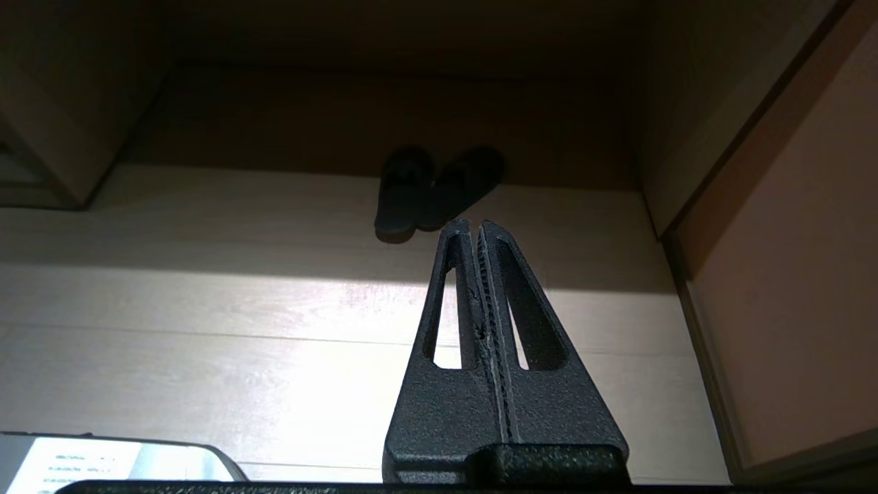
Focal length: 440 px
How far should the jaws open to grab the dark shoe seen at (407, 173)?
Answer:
10.1cm
